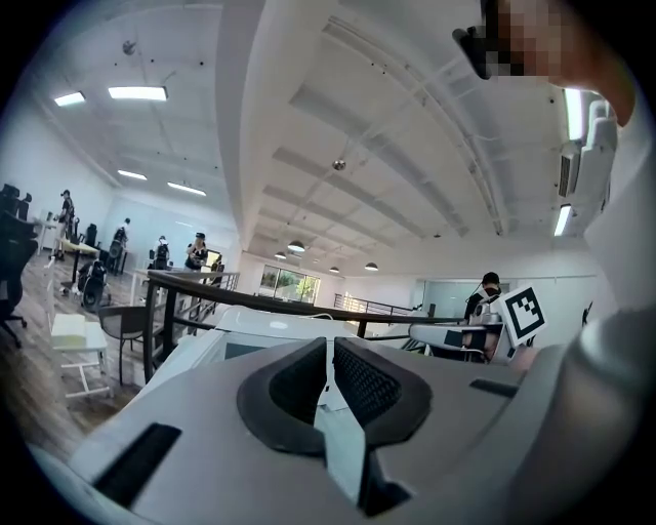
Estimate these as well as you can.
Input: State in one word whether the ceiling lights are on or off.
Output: On
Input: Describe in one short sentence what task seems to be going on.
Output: A gripper is being held or moved over a grey and white surface in a large room where several people are standing.
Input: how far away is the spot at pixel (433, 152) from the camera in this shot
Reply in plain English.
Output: The depth is 2.17 meters.
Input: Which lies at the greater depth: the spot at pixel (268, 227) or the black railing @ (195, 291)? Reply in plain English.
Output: The spot at pixel (268, 227) is the more distant one.
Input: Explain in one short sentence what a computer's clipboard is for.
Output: The clipboard temporarily holds copied or cut data so it can be pasted elsewhere.
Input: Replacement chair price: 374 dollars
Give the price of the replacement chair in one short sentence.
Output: The replacement chair costs 374 dollars.
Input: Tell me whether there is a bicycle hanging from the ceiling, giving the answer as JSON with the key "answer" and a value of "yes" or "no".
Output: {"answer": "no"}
